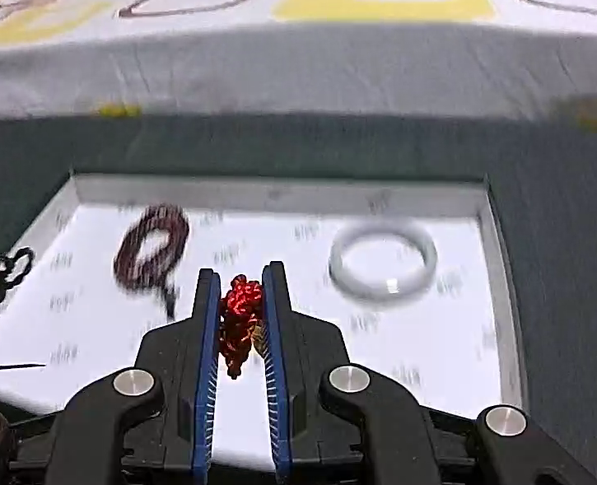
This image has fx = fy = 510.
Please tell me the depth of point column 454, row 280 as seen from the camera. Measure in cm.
30.7 cm.
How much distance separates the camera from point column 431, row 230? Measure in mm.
341 mm.
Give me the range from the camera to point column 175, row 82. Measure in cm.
55.3 cm.
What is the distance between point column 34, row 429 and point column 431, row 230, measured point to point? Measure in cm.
30.4 cm.
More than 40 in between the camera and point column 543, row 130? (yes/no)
No.
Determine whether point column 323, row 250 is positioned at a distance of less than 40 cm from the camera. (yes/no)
Yes.
